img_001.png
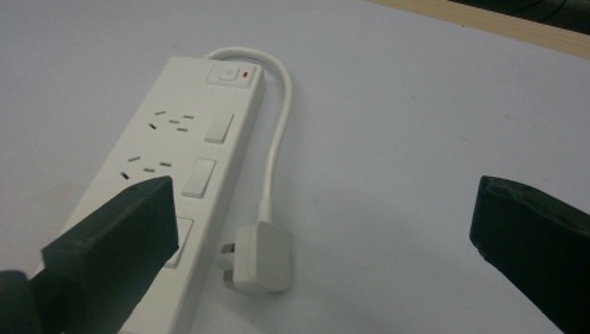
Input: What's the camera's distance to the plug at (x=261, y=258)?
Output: 160 mm
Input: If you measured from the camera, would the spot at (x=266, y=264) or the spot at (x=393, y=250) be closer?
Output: the spot at (x=266, y=264)
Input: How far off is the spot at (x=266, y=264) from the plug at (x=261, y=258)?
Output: 6 mm
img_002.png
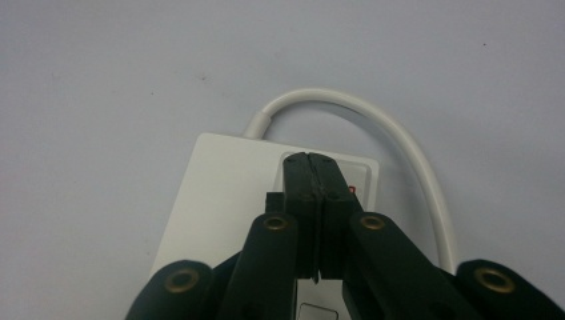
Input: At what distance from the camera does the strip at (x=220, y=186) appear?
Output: 126 mm
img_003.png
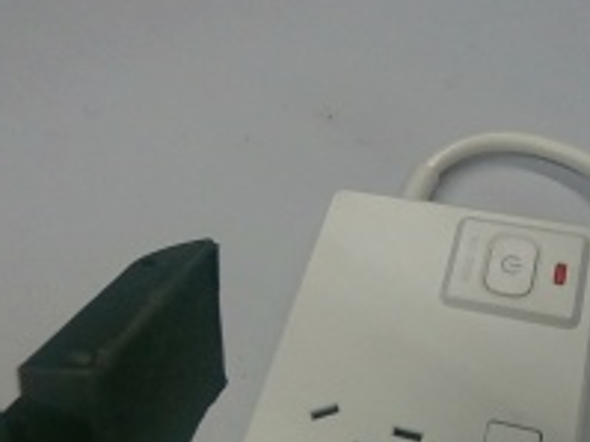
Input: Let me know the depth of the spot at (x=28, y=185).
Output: 281 mm
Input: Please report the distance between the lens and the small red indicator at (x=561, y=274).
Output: 167 mm
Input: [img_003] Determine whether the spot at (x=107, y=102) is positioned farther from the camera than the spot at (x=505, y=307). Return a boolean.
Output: true
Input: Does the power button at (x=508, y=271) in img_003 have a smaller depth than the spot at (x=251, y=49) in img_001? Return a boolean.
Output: true
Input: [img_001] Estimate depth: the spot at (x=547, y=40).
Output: 321 mm
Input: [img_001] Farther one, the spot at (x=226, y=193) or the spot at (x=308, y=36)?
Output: the spot at (x=308, y=36)
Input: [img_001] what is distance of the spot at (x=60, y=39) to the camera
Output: 327 mm
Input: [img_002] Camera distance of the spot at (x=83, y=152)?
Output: 172 mm
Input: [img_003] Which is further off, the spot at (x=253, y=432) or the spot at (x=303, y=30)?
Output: the spot at (x=303, y=30)
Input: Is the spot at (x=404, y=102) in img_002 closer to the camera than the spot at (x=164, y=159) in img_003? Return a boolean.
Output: true
